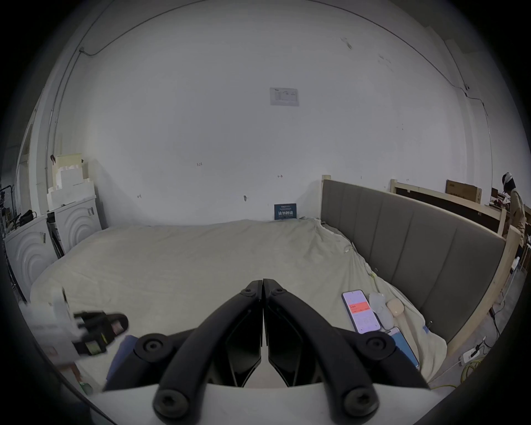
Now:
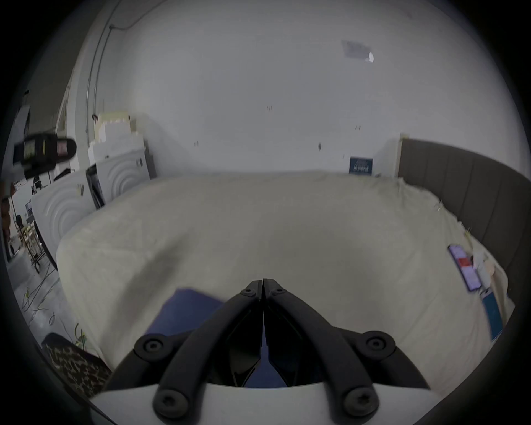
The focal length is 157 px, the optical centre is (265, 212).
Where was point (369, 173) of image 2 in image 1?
[294, 217]
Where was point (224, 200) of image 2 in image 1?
[157, 261]
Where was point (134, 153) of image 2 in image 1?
[86, 202]
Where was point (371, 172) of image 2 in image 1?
[296, 216]
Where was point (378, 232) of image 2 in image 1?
hidden
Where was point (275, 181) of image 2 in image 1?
[201, 238]
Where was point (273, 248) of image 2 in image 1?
[183, 306]
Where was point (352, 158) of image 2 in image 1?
[276, 205]
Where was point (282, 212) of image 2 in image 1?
[196, 274]
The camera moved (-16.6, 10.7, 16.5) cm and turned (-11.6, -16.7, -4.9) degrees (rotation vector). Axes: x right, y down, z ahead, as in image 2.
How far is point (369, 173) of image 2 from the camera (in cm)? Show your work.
Same point in image 1: (294, 217)
Lens distortion: too large to triangulate
Depth ≈ 96.3 cm
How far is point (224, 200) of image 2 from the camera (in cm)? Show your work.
Same point in image 1: (157, 261)
Lens distortion: too large to triangulate
Depth ≈ 60.8 cm
